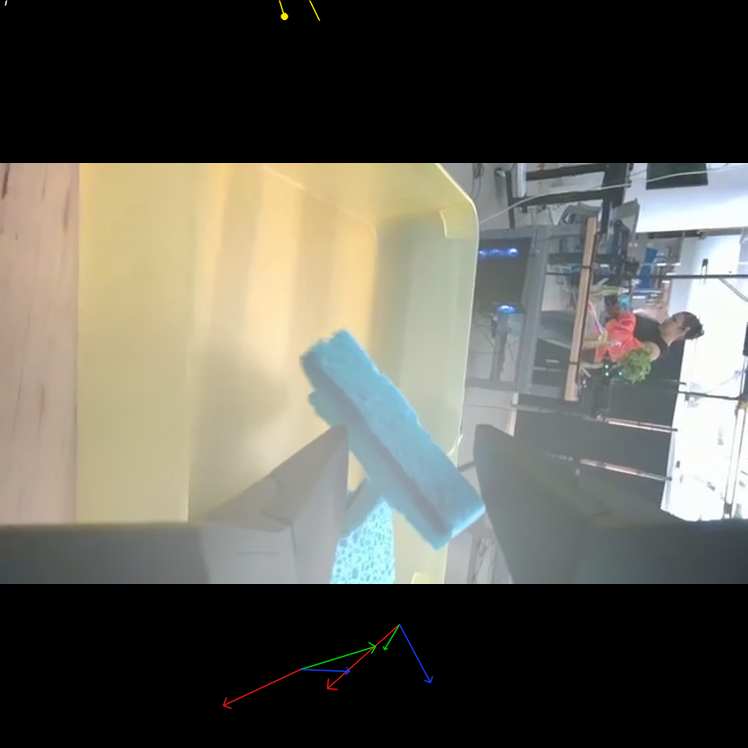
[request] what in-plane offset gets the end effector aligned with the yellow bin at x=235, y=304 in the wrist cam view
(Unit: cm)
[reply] You point straight at the yellow bin at x=235, y=304 after moving 7.3 centimeters left and 2.7 centimeters up.
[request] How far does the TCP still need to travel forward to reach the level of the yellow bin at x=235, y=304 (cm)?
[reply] The fingertips would come level with the yellow bin at x=235, y=304 after a forward move of 6.4 centimeters.
